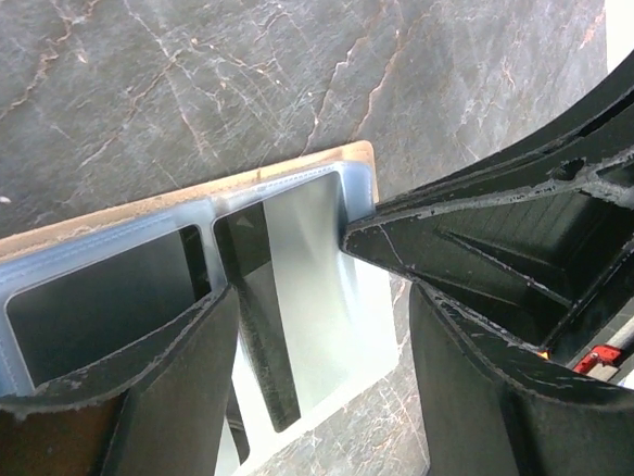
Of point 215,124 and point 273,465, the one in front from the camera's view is point 215,124.
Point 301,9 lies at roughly 16.5 cm from the camera.
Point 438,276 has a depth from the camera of 17.0 cm.
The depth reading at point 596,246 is 14.3 cm.
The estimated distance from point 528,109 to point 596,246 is 19.2 cm.
